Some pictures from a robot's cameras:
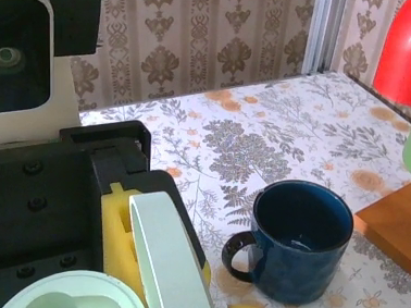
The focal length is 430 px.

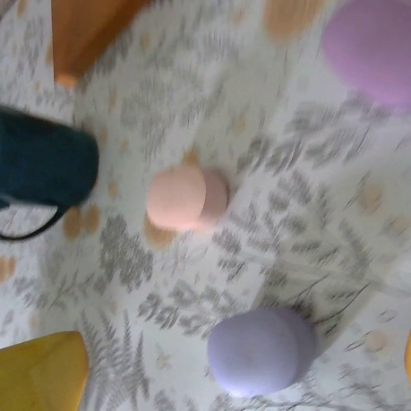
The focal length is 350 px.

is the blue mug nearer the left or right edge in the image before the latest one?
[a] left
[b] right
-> [b]
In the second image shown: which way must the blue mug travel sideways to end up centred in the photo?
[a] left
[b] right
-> [b]
